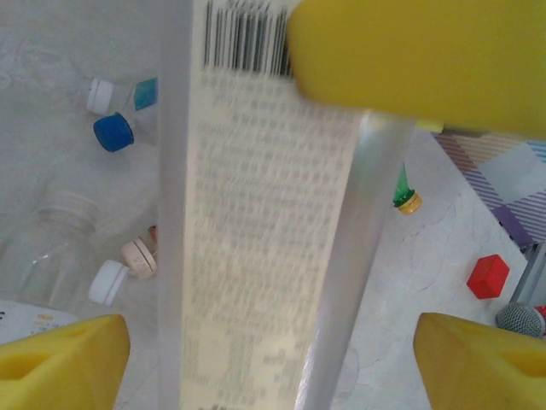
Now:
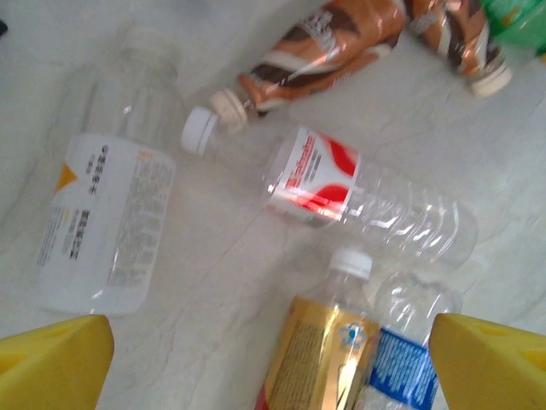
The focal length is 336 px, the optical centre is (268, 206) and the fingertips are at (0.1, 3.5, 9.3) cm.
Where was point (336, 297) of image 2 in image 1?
out of view
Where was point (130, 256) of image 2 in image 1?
out of view
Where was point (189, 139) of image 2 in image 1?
[98, 292]
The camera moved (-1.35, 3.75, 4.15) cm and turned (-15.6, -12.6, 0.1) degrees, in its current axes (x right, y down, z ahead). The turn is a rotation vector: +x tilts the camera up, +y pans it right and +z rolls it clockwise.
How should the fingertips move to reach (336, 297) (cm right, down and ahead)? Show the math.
Same point in image 1: out of view, so can't triangulate
Depth ≈ 23.7 cm
Right of the camera = (x − centre x) × depth / focal length = (336 − 268) × 23.7 / 336 = 4.8 cm
Down from the camera = (y − centre y) × depth / focal length = (297 − 206) × 23.7 / 336 = 6.4 cm
Offset = (right, down, depth) − fingertips = (4.8, 6.4, 23.7) − (0.1, 3.5, 9.3) = (4.7, 2.9, 14.4) cm
Would closing now pinch that exact spot? no
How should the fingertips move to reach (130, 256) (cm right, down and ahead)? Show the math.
Same point in image 1: out of view, so can't triangulate
Depth ≈ 18.9 cm
Right of the camera = (x − centre x) × depth / focal length = (130 − 268) × 18.9 / 336 = -7.8 cm
Down from the camera = (y − centre y) × depth / focal length = (256 − 206) × 18.9 / 336 = 2.8 cm
Offset = (right, down, depth) − fingertips = (-7.8, 2.8, 18.9) − (0.1, 3.5, 9.3) = (-7.9, -0.7, 9.6) cm
Would closing now pinch that exact spot? no
